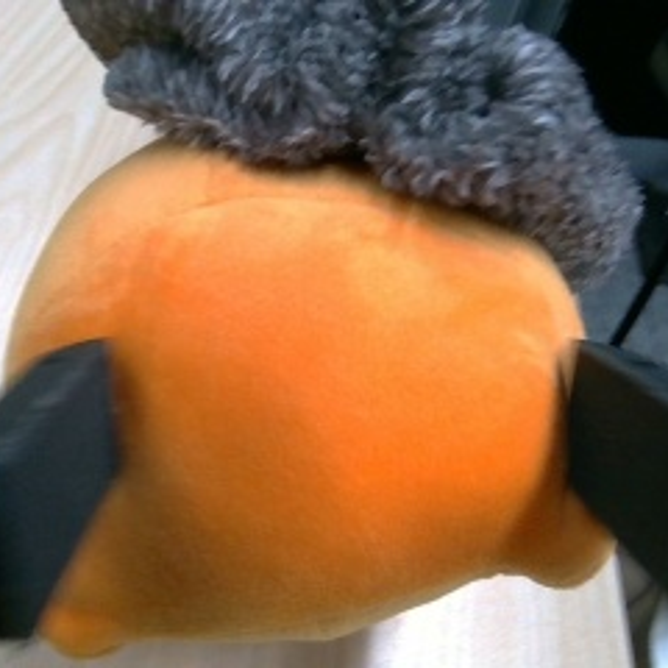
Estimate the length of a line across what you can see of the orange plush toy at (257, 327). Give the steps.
True span ≈ 8.6 cm
Endpoints: (18, 327), (580, 327)
Span in pixels = 580 − 18 = 562 px
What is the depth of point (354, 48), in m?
0.098
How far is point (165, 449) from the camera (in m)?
0.085
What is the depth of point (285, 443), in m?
0.082
